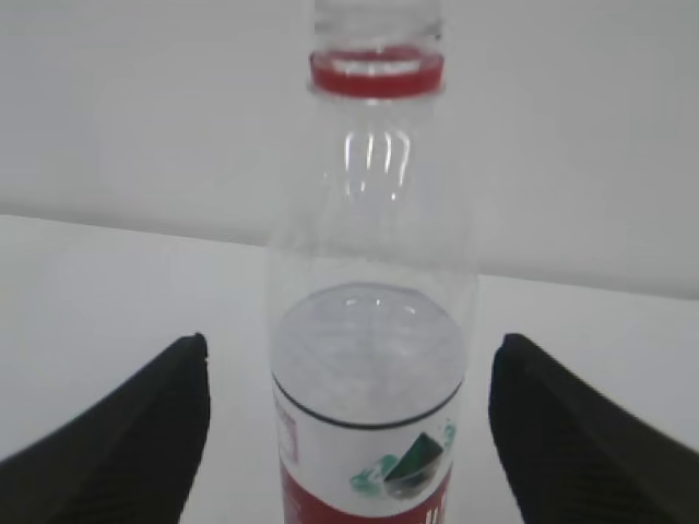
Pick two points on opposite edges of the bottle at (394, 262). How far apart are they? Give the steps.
Real size ≈ 17.2 cm
Opposite edges: (268, 262), (474, 262)
Size in pixels = 474 − 268 = 206 px
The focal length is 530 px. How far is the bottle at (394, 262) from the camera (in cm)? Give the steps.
Depth = focal length × real size ÷ size in pixels = 530 × 17.2 ÷ 206 = 44.3 cm
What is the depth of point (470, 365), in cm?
34.3
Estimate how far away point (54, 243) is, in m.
0.470
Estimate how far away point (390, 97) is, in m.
0.387
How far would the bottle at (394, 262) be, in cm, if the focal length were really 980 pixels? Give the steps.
Depth = focal length × real size ÷ size in pixels = 980 × 17.2 ÷ 206 = 81.8 cm
